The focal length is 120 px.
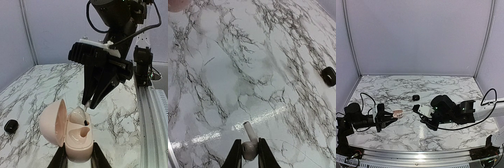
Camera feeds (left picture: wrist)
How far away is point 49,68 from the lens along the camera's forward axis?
2.479 feet

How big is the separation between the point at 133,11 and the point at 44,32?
0.73 meters

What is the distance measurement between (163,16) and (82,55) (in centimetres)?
71.3

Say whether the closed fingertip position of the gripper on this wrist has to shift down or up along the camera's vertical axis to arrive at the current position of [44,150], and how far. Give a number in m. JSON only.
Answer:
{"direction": "down", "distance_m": 0.122}

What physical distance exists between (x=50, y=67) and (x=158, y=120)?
696 millimetres

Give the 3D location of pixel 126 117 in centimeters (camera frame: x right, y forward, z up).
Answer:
(13.1, 33.6, -10.1)

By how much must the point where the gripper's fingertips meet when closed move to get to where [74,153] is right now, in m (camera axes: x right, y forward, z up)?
(-0.002, -0.024, 0.010)

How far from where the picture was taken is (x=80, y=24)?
690mm

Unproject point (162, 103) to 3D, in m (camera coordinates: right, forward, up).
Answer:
(0.282, 0.358, -0.069)

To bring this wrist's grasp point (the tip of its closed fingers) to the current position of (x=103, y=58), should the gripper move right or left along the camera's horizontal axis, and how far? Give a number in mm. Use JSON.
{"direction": "right", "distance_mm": 29}

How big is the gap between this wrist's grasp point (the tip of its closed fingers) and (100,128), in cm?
24.1

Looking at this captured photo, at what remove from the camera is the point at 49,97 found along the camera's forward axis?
0.48 meters

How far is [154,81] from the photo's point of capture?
1.595 ft

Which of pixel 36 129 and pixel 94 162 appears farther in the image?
pixel 36 129

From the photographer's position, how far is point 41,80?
0.63 meters

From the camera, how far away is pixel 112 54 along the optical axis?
188 mm

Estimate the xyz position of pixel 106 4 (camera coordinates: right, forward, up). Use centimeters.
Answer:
(3.5, 15.0, 12.1)

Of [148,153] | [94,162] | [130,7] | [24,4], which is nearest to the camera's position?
[94,162]

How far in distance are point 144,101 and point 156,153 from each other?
20.0 centimetres

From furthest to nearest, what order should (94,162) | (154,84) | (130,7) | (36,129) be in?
(154,84)
(36,129)
(130,7)
(94,162)

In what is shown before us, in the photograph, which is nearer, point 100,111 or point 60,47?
point 100,111

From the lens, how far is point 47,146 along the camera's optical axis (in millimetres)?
280

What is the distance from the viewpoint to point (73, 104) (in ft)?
1.39

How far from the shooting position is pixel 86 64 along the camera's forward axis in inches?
5.48

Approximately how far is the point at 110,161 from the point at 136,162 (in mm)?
63

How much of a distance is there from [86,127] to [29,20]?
940 millimetres

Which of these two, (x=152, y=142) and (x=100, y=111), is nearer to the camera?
(x=152, y=142)
